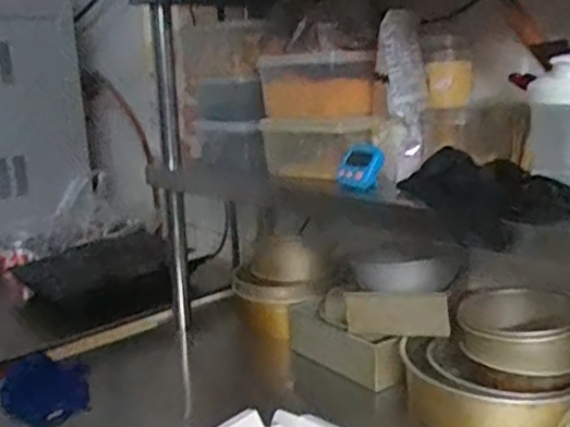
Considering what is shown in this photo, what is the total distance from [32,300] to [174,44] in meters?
0.670

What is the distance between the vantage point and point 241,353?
1.371 metres

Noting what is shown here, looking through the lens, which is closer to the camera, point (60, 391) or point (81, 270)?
point (60, 391)

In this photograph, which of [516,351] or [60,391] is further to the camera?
[60,391]

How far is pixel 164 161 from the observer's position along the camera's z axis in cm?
116.3

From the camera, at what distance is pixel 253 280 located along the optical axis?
3.824 ft

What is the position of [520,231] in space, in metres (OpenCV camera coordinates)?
(0.327, 0.025, 0.907)

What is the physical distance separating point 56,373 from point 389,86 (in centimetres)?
75.3

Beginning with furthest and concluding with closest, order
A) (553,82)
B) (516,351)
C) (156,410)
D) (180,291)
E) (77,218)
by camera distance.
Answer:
1. (77,218)
2. (156,410)
3. (180,291)
4. (516,351)
5. (553,82)

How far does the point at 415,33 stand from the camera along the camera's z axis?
96.6 cm

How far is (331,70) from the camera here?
2.970ft

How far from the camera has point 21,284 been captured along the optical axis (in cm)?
141.5

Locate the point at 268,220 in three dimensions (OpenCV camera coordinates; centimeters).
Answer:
(-3.4, 1.5, 130.9)

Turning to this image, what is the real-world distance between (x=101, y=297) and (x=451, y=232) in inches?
33.30

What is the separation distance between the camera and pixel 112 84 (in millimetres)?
1774

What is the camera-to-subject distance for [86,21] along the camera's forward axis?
161.8 cm

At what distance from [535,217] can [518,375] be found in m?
0.253

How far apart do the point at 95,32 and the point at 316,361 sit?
1061 millimetres

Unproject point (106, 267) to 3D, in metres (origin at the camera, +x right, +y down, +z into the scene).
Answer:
(-0.439, 0.133, 1.551)

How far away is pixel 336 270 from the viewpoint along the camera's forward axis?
1.192 metres

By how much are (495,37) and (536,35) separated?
15.2cm

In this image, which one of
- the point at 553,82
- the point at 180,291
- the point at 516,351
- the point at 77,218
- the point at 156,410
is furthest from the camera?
the point at 77,218

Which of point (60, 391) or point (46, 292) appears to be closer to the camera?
point (60, 391)
